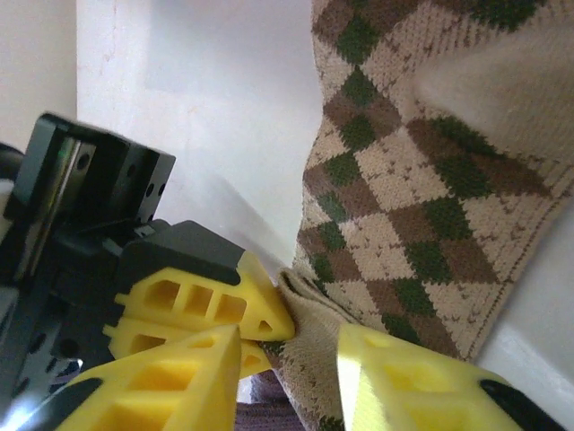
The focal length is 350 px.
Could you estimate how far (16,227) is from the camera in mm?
109

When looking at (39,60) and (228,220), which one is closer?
(228,220)

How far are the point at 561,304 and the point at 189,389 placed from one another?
0.089 metres

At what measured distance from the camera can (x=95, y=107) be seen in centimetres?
47.5

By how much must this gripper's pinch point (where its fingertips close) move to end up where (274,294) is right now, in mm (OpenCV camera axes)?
(-5, -3, 45)

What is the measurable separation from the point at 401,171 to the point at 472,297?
4.2 cm

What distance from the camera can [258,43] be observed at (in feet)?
0.564

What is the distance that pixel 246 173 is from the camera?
0.632ft

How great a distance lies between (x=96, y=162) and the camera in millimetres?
121

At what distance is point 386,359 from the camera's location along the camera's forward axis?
71mm

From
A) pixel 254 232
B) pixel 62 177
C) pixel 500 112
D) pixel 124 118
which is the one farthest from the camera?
pixel 124 118

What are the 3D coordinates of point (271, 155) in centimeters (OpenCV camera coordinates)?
(-0.7, -2.9, 17.3)

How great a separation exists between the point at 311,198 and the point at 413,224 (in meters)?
0.044

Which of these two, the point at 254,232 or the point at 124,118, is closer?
the point at 254,232

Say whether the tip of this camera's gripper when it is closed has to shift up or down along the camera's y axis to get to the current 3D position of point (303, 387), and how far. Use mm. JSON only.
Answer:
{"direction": "down", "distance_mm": 24}

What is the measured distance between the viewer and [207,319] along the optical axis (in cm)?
12.4

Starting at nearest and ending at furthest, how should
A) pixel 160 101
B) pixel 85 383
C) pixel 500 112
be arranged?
pixel 85 383, pixel 500 112, pixel 160 101

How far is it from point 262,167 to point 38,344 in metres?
0.117

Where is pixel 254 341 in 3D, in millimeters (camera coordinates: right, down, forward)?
(-12, 48, 135)

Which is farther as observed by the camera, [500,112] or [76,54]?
[76,54]

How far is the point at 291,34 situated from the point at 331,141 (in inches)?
2.32

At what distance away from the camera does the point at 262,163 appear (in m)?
0.180

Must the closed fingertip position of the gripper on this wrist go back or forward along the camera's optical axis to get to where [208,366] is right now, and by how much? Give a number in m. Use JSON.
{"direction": "back", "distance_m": 0.026}

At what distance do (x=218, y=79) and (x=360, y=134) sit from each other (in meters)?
0.121

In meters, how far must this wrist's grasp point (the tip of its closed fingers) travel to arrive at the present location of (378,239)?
0.046

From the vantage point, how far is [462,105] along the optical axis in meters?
0.091

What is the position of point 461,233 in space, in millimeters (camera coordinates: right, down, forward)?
(49, 5, 97)
